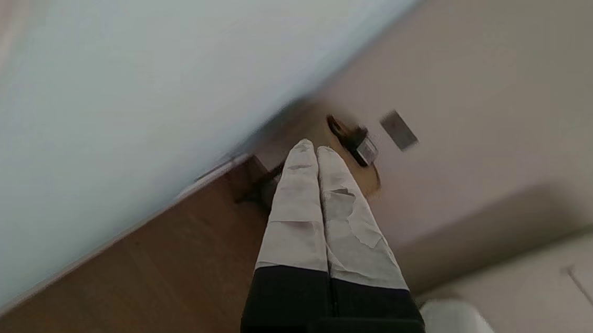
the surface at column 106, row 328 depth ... 99.6 cm
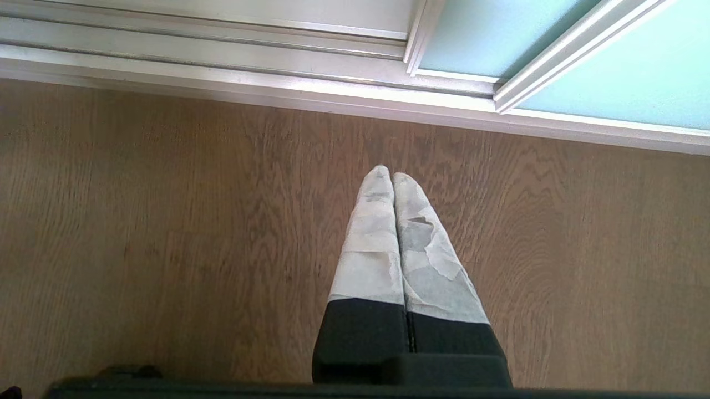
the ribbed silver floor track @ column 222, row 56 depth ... 53.1 cm
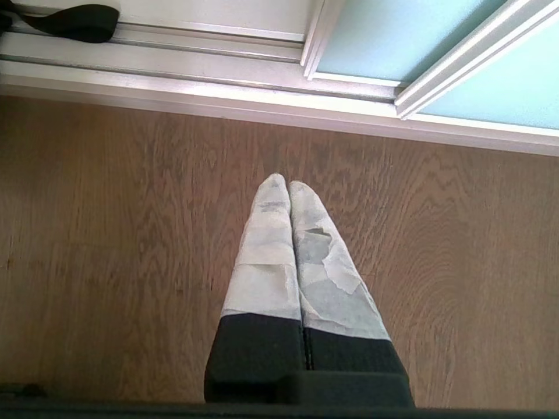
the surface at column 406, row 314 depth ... 63.7 cm
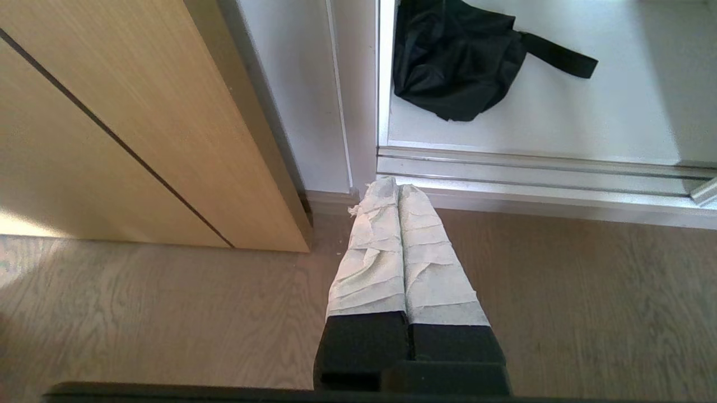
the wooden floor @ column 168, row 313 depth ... 70.3 cm
